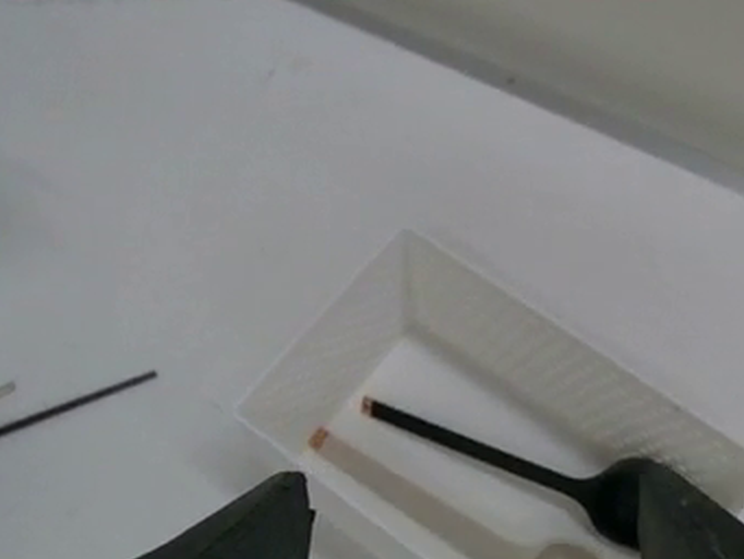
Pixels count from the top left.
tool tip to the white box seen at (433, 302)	350 mm
